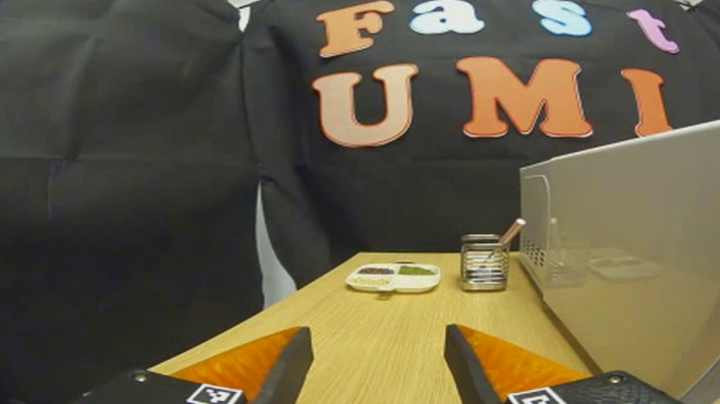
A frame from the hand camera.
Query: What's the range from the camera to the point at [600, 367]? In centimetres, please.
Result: It's 19.7 centimetres away.
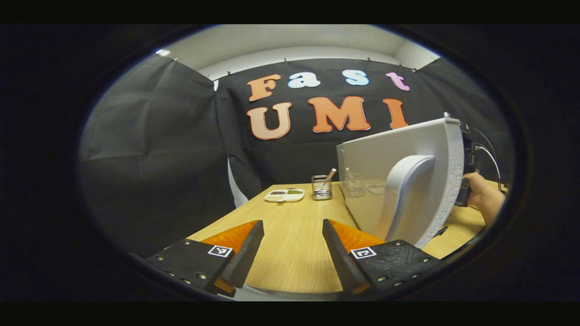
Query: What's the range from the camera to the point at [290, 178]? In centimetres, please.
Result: It's 101.1 centimetres away.
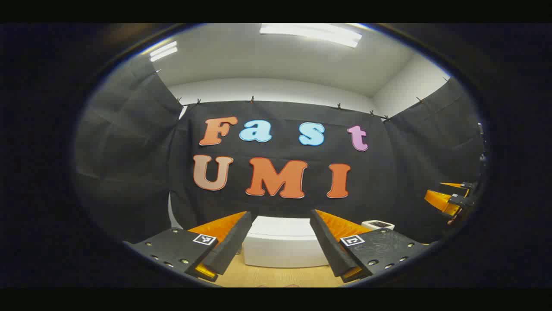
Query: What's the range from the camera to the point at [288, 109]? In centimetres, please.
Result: It's 107.6 centimetres away.
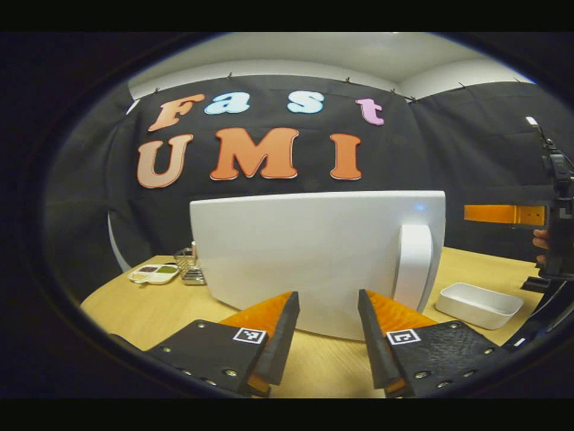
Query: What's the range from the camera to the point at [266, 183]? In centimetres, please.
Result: It's 83.9 centimetres away.
